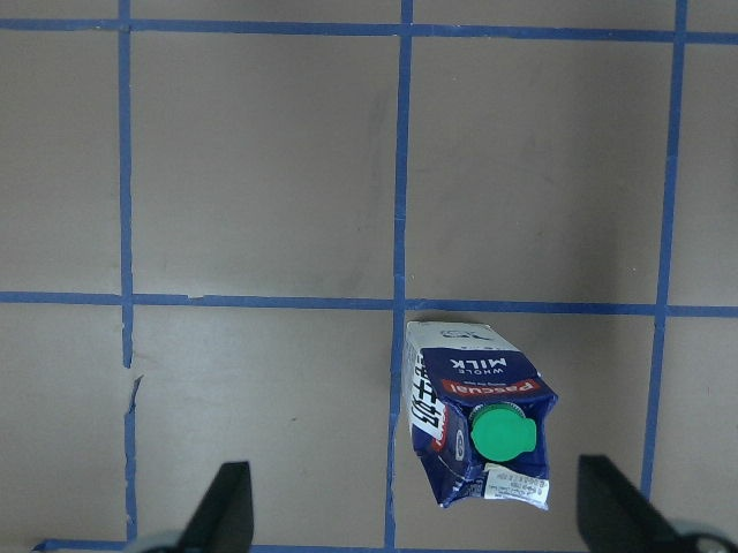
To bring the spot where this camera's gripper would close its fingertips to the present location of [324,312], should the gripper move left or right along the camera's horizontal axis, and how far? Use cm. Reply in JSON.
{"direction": "left", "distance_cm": 5.4}

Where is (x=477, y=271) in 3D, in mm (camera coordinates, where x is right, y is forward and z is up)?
(95, 479, 5)

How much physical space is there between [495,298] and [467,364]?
0.139 m

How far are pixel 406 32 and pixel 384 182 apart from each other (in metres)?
0.128

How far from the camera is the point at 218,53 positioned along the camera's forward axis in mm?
459

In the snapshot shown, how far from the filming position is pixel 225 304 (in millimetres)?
481

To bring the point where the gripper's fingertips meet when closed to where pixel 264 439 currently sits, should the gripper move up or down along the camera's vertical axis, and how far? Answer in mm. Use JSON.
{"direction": "down", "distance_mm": 93}

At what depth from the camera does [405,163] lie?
1.537ft

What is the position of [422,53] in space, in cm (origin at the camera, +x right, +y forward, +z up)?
(4.4, 45.9, 19.1)

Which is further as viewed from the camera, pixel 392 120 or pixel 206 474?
pixel 206 474

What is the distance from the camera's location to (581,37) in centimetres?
45.7

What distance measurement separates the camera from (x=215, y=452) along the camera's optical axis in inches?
19.49

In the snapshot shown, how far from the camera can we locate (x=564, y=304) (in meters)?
0.482

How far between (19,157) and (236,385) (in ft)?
0.910

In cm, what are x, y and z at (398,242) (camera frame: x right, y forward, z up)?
(2.4, 47.6, 3.0)

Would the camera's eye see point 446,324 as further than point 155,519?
No

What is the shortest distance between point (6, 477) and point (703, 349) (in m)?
0.655

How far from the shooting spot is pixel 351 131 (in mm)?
466

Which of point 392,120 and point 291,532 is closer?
point 392,120

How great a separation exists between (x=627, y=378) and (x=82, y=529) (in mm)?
527

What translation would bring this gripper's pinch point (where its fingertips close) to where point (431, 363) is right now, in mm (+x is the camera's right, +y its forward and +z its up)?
(28, 193, 0)

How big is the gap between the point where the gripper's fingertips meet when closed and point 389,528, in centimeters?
38.7

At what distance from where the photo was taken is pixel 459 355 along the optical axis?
0.368 meters

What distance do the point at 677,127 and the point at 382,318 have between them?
307 mm

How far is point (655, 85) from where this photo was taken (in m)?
0.461
